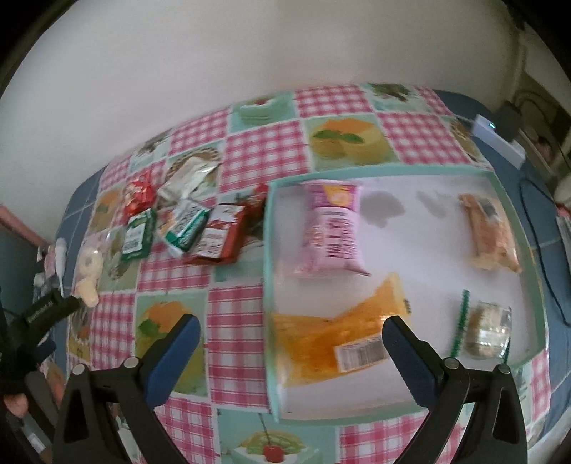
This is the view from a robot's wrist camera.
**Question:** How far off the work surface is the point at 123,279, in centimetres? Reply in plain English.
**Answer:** It's 0.0cm up.

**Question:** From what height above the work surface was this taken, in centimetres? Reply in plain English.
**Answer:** The camera is at 19.7cm.

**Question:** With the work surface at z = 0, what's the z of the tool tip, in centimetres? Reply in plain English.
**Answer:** The tips are 6.6cm up.

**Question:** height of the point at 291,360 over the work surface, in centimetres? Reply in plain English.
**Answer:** It's 3.0cm up.

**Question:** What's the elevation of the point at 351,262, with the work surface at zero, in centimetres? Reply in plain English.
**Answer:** Its height is 3.1cm.

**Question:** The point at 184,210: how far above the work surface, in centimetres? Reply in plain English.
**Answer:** It's 2.4cm up.

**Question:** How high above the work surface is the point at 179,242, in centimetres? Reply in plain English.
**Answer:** Its height is 2.2cm.

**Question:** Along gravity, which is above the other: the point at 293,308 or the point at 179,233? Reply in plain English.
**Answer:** It's the point at 179,233.

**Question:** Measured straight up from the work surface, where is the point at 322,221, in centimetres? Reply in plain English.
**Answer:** It's 3.9cm up.

